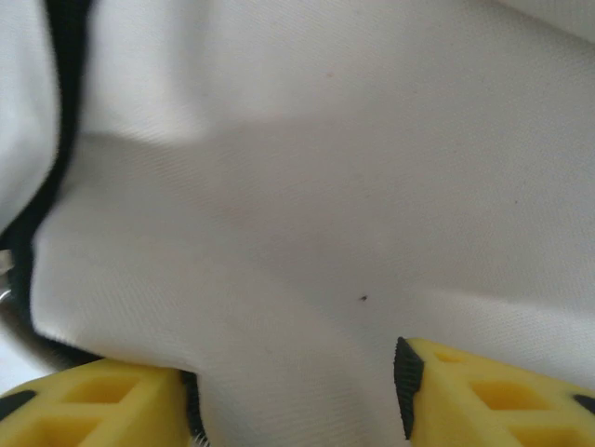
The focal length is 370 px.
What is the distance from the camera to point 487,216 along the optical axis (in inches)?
4.23

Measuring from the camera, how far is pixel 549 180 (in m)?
0.10

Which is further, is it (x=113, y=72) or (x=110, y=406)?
(x=113, y=72)

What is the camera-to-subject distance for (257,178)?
10.7cm

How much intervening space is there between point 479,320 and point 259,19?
0.359 feet

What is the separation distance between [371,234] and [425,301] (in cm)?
2.7

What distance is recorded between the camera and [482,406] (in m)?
0.06

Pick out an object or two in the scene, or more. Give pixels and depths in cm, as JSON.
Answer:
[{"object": "student bag", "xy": [280, 186], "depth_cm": 10.8}]

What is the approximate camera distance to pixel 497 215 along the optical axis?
10.7cm

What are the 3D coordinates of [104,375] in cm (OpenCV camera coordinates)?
(-3.8, 3.0, 7.2)

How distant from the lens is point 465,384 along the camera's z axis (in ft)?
0.22

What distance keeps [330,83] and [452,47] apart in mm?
33

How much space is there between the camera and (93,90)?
10.1 centimetres

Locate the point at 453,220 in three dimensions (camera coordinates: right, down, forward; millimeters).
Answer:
(47, -1, 110)

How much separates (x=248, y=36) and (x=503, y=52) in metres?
0.07

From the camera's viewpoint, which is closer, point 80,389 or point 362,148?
point 80,389

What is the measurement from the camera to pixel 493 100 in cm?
9.8
